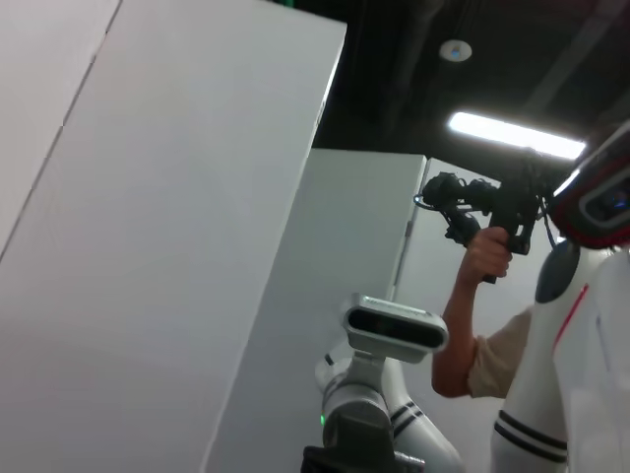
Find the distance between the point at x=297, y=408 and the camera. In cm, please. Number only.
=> 149.9
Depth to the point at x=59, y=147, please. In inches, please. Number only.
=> 37.6
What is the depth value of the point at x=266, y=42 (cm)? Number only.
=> 107.3
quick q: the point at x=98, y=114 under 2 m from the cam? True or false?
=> True
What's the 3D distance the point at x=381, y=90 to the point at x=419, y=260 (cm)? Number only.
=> 416.0
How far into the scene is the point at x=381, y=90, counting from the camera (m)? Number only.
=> 5.459
